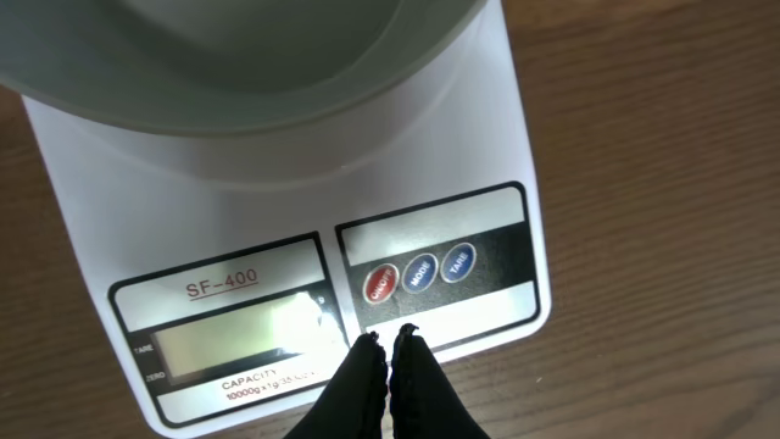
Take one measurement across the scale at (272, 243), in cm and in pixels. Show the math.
Actual span ≈ 15.1 cm
Edge pixels: (83, 272), (534, 178)
Span in the image = √((534 − 83)² + (272 − 178)²) = 461 px
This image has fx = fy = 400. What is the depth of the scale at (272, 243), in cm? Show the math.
Depth = focal length × actual span / span in the image = 400 × 15.1 / 461 = 13.1 cm
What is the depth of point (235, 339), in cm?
13.4
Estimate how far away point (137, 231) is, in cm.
12.3
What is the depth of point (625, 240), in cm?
17.0
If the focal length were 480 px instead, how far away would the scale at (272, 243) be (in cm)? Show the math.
Depth = focal length × actual span / span in the image = 480 × 15.1 / 461 = 15.7 cm
